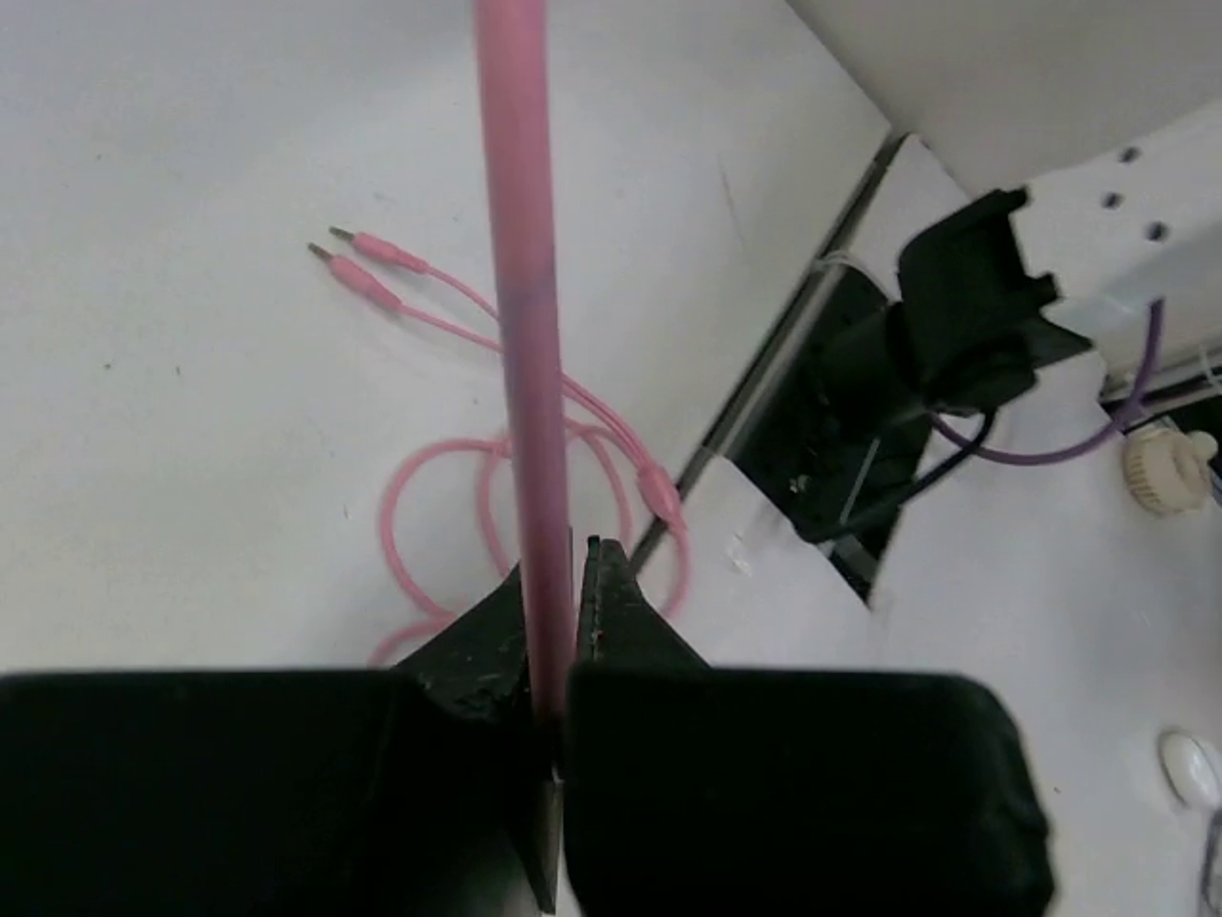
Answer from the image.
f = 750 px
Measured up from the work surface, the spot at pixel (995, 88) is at 7.2 cm.
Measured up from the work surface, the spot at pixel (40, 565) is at 0.0 cm.
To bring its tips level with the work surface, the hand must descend 16.5 cm.
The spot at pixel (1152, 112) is 13.9 cm above the work surface.
